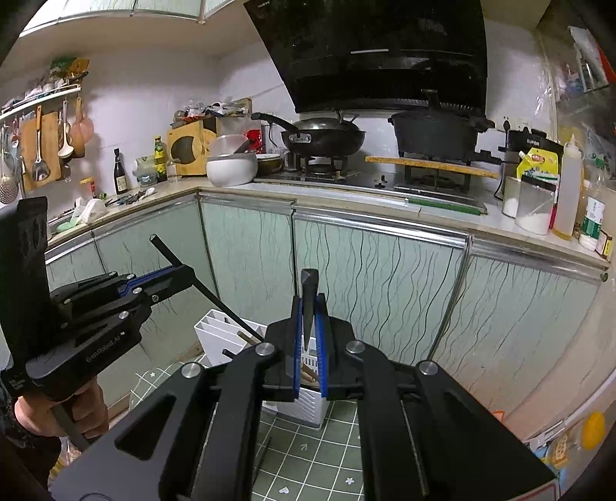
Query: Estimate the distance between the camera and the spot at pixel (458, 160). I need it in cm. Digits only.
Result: 55.4
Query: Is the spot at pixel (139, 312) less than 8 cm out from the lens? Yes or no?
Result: No
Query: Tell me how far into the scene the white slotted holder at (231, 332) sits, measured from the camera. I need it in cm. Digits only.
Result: 35.6
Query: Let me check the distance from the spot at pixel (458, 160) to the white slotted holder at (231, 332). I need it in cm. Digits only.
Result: 71.8
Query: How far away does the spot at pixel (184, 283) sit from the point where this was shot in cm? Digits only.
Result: 16.2
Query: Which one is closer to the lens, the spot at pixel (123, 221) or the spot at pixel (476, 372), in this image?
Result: spot at pixel (476, 372)
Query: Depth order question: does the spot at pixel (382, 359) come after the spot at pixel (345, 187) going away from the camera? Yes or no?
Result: No
